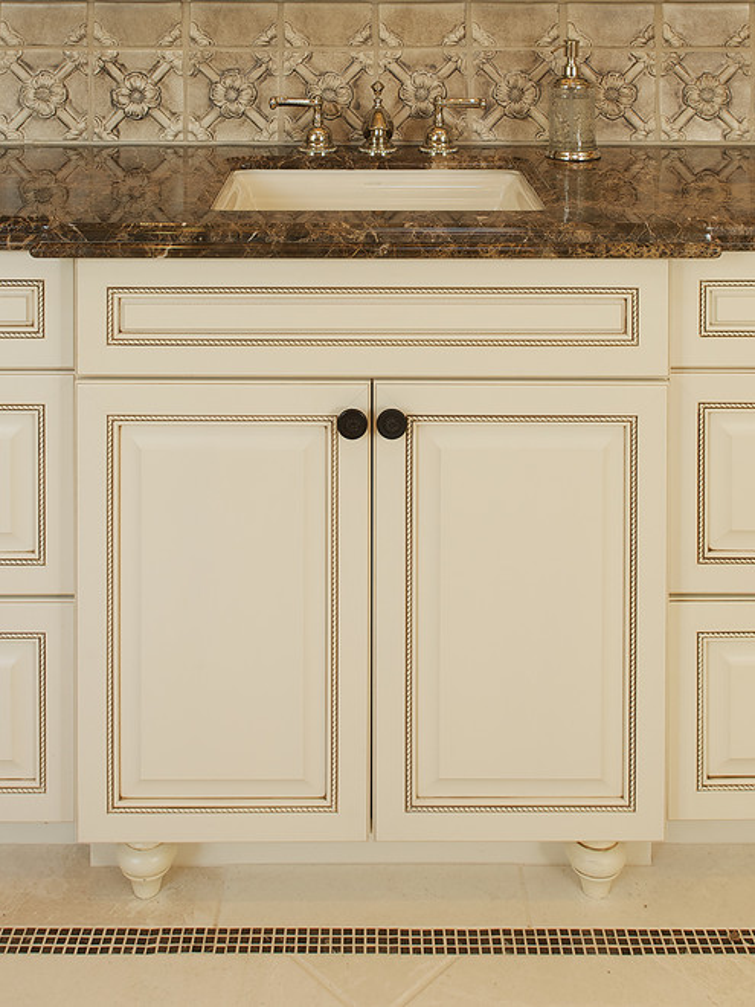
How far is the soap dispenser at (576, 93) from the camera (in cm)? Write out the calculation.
Endpoints: (573, 38), (572, 162)
Real size: about 17.6 cm
Size in the image = sqrt((573 - 572)^2 + (162 - 38)^2) = 124 px
Focal length: about 1610 px
Distance from the camera = focal length * real size / size in the image = 1610 * 17.6 / 124 = 228.5 cm
